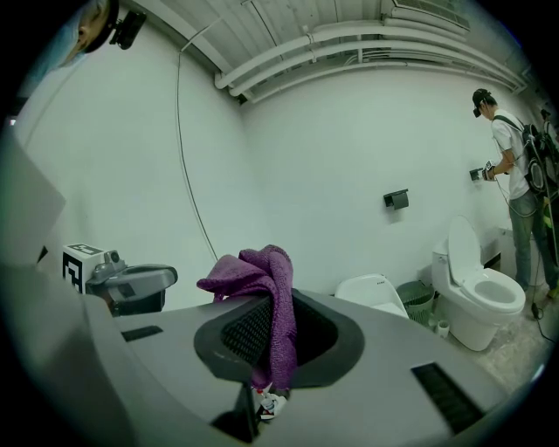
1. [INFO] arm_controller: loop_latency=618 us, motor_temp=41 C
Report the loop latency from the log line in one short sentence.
The loop latency is 618 us.
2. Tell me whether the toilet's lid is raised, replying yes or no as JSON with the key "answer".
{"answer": "yes"}
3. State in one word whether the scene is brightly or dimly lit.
Brightly
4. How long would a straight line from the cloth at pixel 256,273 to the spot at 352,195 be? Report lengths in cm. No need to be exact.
111
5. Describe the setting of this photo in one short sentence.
It is a white-walled room with a toilet and exposed pipes along the ceiling.
